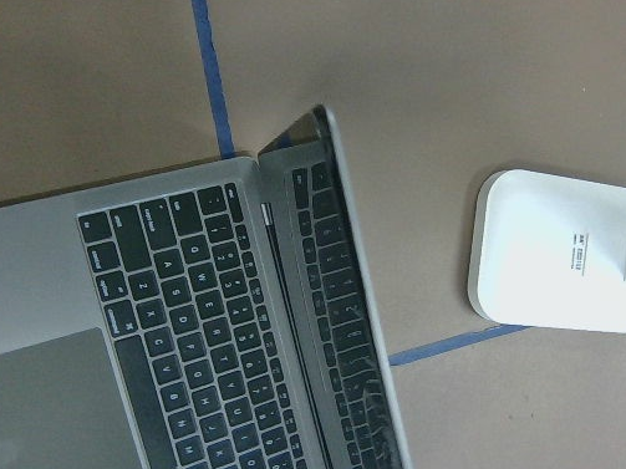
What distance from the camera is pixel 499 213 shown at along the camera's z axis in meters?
0.444

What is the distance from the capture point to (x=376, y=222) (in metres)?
0.429

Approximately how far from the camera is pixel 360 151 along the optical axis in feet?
1.393

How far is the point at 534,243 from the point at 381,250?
0.124 m

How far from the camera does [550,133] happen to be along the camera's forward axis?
1.548 feet

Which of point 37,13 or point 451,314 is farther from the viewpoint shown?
point 451,314

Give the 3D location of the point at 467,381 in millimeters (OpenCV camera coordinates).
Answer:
(122, 116, 454)

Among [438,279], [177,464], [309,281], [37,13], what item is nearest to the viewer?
[309,281]

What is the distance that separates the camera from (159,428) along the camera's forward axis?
15.06 inches

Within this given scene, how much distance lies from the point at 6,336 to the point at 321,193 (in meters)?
0.231

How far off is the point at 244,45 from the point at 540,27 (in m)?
0.243

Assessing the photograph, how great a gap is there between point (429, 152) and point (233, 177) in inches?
5.99

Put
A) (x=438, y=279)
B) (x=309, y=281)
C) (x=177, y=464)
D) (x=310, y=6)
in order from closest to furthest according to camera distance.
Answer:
1. (x=309, y=281)
2. (x=177, y=464)
3. (x=310, y=6)
4. (x=438, y=279)

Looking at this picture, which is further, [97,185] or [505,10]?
[505,10]

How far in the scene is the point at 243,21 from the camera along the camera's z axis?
39.7 cm

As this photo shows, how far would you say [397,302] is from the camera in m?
0.436

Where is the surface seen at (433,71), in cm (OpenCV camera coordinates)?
(9.1, -12.4, 44.0)

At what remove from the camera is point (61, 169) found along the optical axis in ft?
1.200

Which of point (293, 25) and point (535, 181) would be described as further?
point (535, 181)

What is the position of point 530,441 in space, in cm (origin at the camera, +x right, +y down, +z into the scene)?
(18.0, 17.1, 47.3)

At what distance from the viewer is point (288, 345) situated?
0.406 meters

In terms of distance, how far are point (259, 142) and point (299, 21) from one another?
0.295 ft

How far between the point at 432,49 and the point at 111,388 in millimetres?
332
